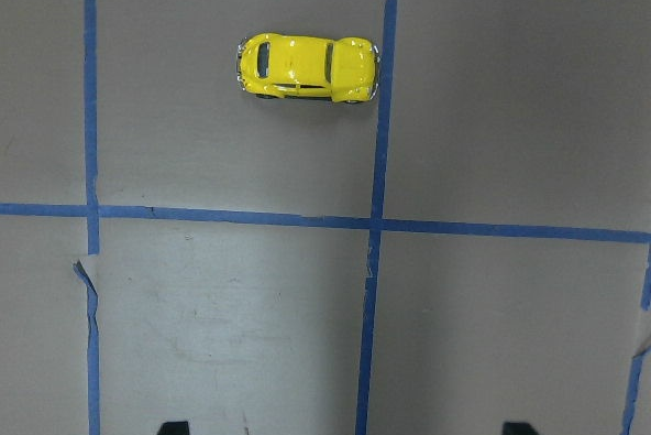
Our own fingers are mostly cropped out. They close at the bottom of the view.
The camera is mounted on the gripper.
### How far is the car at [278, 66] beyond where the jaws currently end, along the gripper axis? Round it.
about 10 in

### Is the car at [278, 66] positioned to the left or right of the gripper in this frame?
left

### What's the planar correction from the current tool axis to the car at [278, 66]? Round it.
1 in to the left, 7 in up

